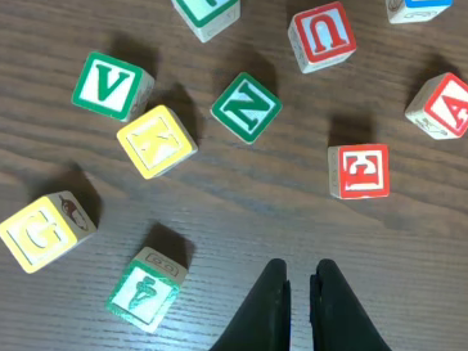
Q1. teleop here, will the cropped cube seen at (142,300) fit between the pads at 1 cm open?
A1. No.

